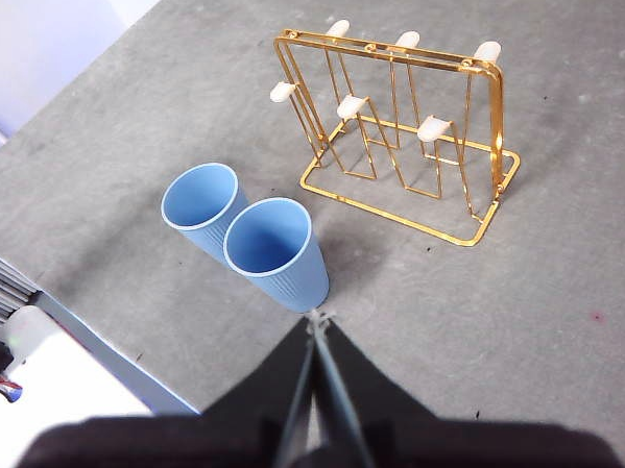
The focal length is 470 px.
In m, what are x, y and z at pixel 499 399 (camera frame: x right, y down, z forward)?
(0.154, 0.137, 0.387)

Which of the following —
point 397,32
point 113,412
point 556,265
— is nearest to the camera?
point 556,265

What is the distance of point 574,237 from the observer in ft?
1.449

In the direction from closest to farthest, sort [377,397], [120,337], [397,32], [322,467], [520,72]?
[377,397], [322,467], [120,337], [520,72], [397,32]

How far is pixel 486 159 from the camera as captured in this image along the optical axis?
0.518m

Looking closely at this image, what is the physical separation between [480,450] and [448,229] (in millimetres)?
450

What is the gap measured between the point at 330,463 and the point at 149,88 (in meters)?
0.802

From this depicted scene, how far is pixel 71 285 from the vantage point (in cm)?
59.9

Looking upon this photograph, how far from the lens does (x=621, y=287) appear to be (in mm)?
405

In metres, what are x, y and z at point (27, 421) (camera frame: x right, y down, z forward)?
(-0.304, 0.201, 0.508)

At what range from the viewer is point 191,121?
0.713m

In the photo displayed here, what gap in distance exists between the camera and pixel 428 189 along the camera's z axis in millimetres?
521

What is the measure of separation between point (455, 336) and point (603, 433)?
130 millimetres

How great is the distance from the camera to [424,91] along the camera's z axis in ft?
1.988

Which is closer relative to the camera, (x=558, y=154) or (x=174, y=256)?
(x=558, y=154)

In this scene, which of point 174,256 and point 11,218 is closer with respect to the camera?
point 174,256

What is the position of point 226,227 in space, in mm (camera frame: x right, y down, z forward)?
(-85, -6, 470)

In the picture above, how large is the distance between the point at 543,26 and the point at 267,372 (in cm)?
66.0

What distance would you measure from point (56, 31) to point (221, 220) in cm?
126.4

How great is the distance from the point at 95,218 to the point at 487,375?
0.534 meters

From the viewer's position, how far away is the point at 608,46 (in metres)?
0.553

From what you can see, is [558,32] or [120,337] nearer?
[120,337]

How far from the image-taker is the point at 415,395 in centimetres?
40.9
